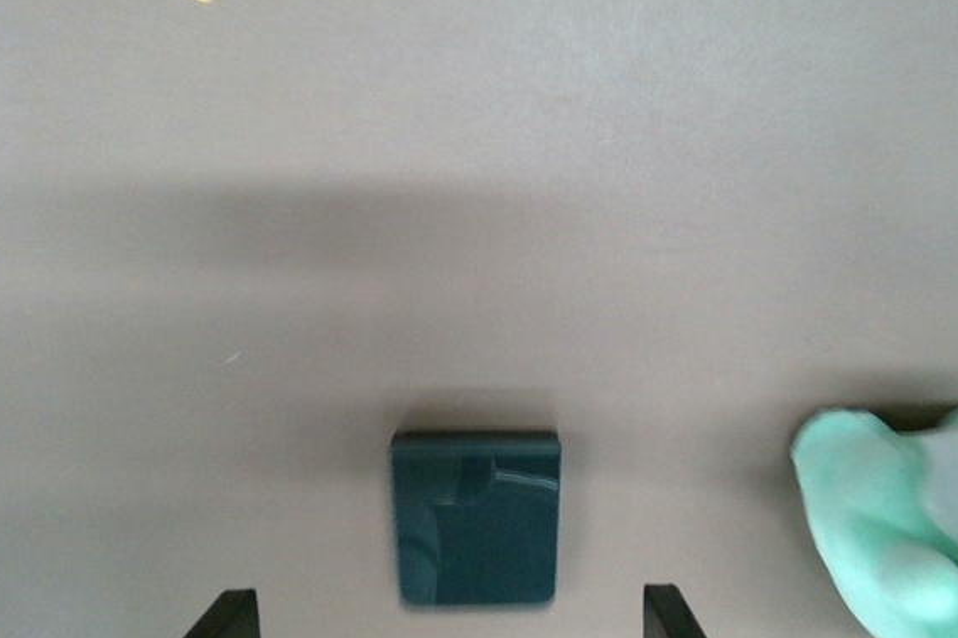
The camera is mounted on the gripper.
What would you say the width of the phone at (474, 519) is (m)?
0.069 m
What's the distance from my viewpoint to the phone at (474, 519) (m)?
0.277 m
